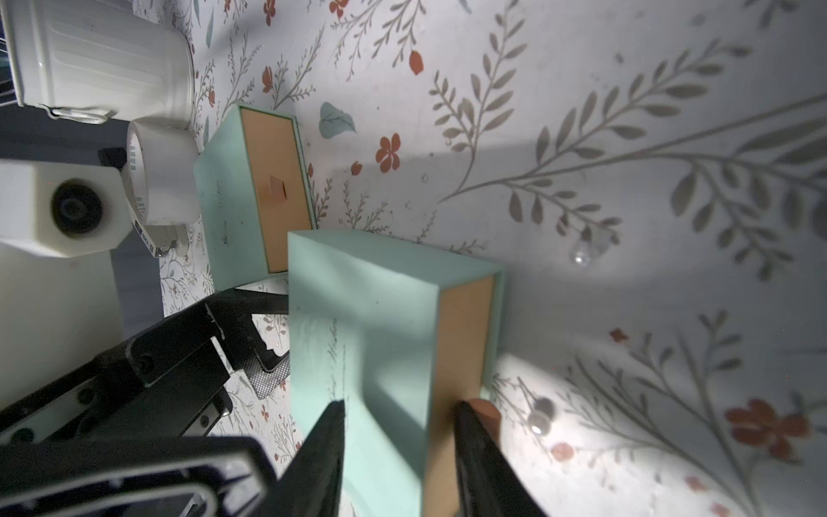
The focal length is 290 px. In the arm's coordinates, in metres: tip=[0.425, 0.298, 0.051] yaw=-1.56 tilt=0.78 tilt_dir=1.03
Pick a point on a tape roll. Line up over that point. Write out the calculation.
Tape roll: pixel (162, 179)
Where the gripper would land: (402, 419)
Gap right in the picture ≈ -0.299 m
Gap up in the picture ≈ 0.100 m
Picture right, in the arm's axes = (cos(yaw), sin(yaw)) = (cos(-1.56), sin(-1.56)) = (0.011, -1.000)
Picture up, in the arm's axes = (-sin(yaw), cos(yaw)) = (1.000, 0.011)
Move = gap right × picture right + gap up × picture up = -0.299 × (0.011, -1.000) + 0.100 × (1.000, 0.011) = (0.097, 0.300) m
Goal = tip + move = (0.425, 0.298) + (0.097, 0.300) = (0.522, 0.598) m
Distance to move = √(0.097² + 0.300²) = 0.315 m
Lined up before the move (within 0.02 m)? 0.315 ≥ 0.02, so no
